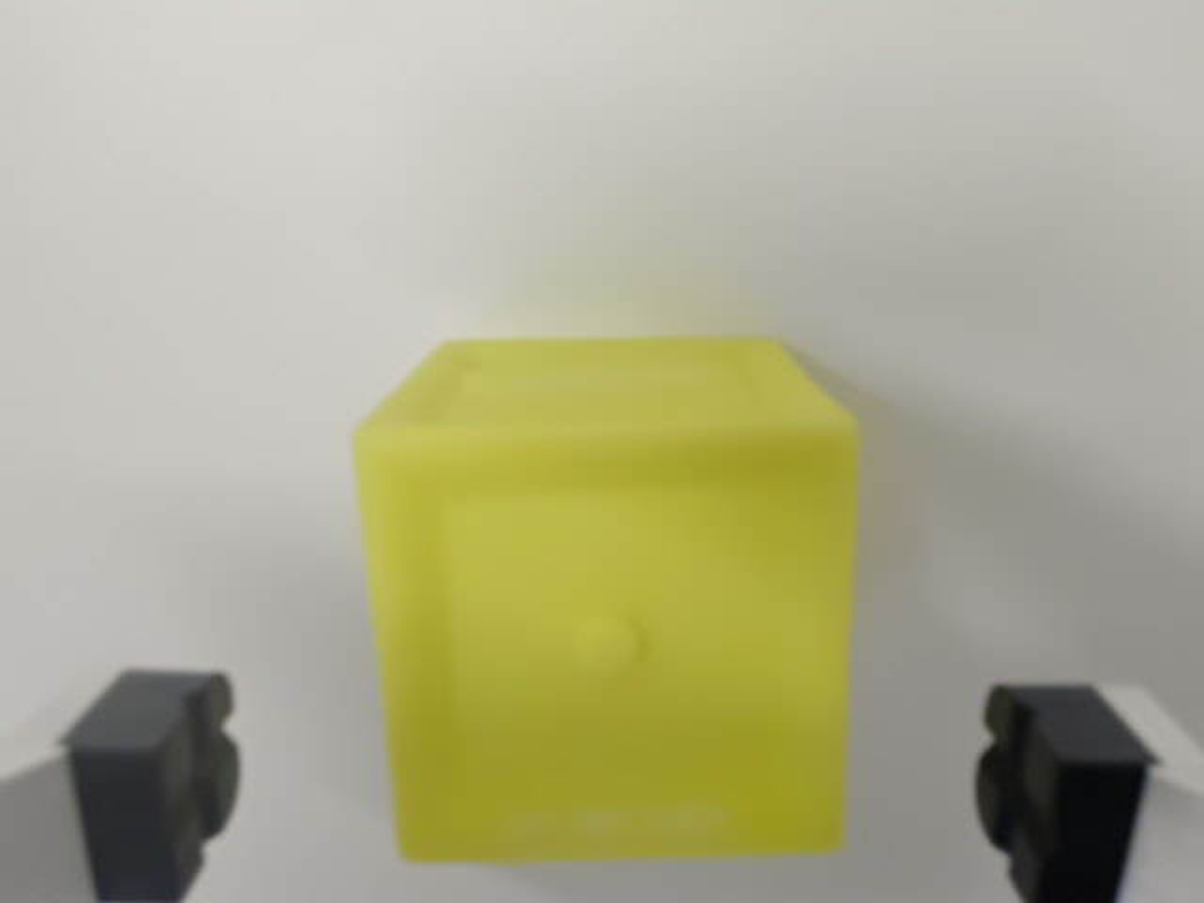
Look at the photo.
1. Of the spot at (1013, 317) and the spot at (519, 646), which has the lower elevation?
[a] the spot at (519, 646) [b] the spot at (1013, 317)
[b] the spot at (1013, 317)
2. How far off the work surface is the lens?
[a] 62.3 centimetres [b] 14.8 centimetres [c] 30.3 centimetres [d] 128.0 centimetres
[b] 14.8 centimetres
